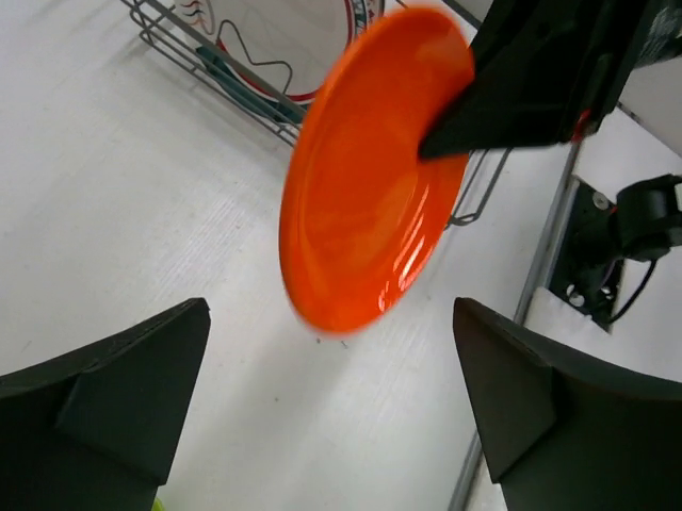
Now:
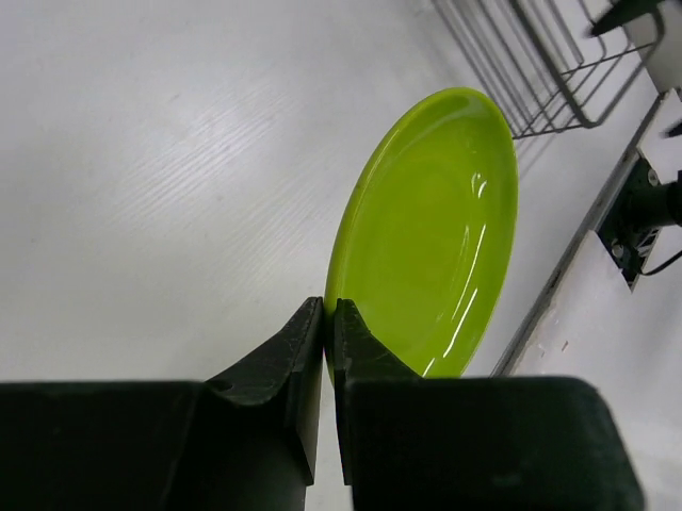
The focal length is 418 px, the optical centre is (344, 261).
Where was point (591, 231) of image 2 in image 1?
[541, 288]
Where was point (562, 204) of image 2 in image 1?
[494, 275]
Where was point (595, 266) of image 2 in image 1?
[554, 324]
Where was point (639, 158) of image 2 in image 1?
[580, 184]
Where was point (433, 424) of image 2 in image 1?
on the gripper
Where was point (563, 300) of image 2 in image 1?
hidden
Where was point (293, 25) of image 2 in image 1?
[139, 220]
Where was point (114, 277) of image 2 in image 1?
out of view
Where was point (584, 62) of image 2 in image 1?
hidden
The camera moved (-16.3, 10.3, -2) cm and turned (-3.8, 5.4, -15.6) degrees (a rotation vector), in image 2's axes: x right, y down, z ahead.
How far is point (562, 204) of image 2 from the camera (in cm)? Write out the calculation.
Same point in image 1: (494, 275)
Lens distortion: small
With the camera's turn undone = (494, 275) rotated by (3.8, -5.4, 15.6) degrees = (446, 281)
Parallax in x = 446 − 562 = -116 px
Pixels from centre = 446 − 344 = 102 px
Depth = (focal length × move right − pixels from centre × move ahead) ÷ parallax = (418 × (-16.3) − 102 × (-2)) ÷ (-116) = (-6813.4 − (-204)) ÷ (-116) = -6609.4 ÷ (-116) = 57.0 cm
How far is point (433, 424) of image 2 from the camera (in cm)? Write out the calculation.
Same point in image 1: it moves with the camera, so can't triangulate
Depth by eye ≈ 3.1 cm
